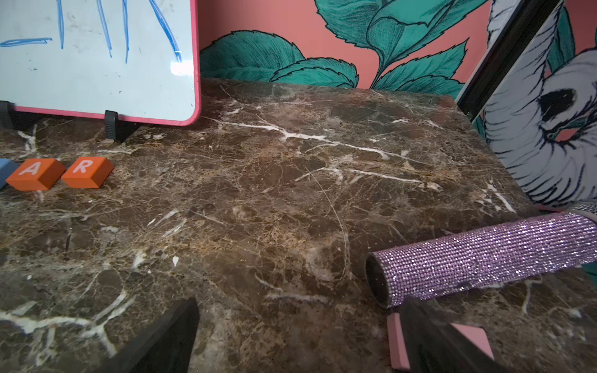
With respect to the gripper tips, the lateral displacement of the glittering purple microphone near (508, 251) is 158 mm right.
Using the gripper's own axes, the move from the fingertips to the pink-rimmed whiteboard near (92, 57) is 244 mm left, 110 mm up and 224 mm forward.
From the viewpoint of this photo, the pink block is 143 mm away.
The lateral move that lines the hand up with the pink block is 121 mm right.
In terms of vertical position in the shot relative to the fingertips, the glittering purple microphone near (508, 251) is further up.
